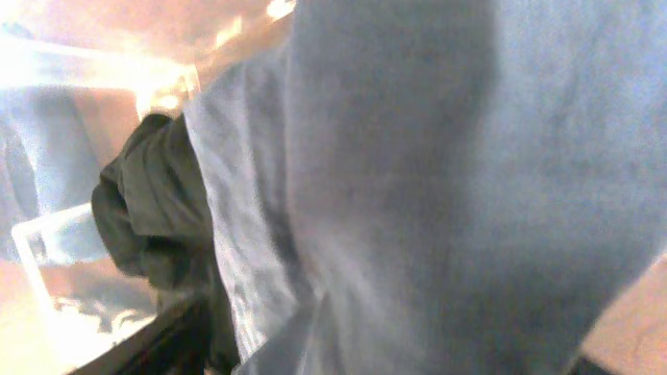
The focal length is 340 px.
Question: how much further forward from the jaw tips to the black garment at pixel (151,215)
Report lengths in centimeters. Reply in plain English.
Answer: For the fingertips to be even with the black garment at pixel (151,215), the arm must advance 9.9 cm.

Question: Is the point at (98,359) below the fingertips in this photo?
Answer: Yes.

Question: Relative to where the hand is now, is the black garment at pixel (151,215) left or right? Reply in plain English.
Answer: Horizontally, the black garment at pixel (151,215) is offset from the gripper to the left.

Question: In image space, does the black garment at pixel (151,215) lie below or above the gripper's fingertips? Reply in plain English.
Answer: In the camera image, the black garment at pixel (151,215) is above the gripper's fingertips.

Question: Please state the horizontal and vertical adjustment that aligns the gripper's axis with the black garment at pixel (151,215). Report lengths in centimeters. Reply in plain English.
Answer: In the gripper's frame, pointing the fingers straight at the black garment at pixel (151,215) calls for a shift of 10.5 cm left and 2.6 cm down.

